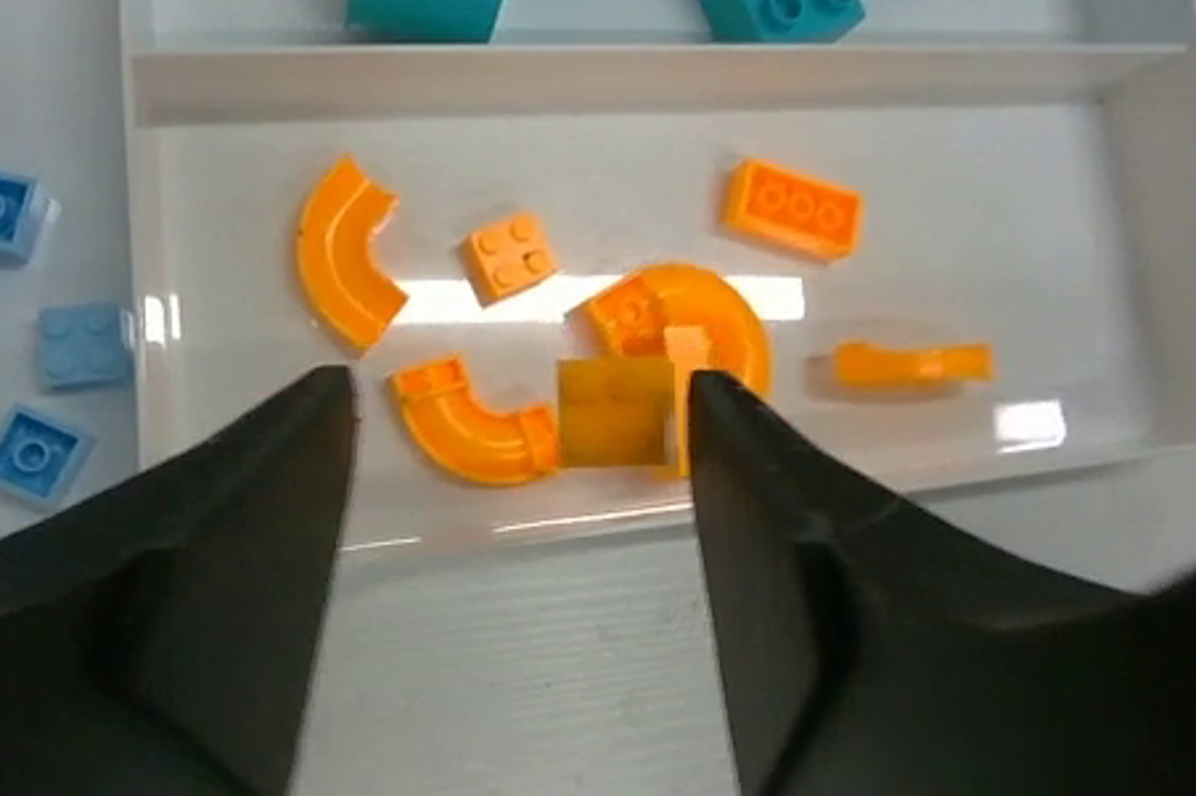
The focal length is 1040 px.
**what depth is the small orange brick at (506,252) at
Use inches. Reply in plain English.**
In this image, the depth of the small orange brick at (506,252) is roughly 9.2 in.

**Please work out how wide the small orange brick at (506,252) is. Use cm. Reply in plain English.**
The small orange brick at (506,252) is approximately 1.9 cm in width.

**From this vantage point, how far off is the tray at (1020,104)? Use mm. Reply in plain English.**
The range from the camera to the tray at (1020,104) is 288 mm.

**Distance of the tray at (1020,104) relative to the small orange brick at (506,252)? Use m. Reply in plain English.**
The estimated distance from the tray at (1020,104) to the small orange brick at (506,252) is 0.155 m.

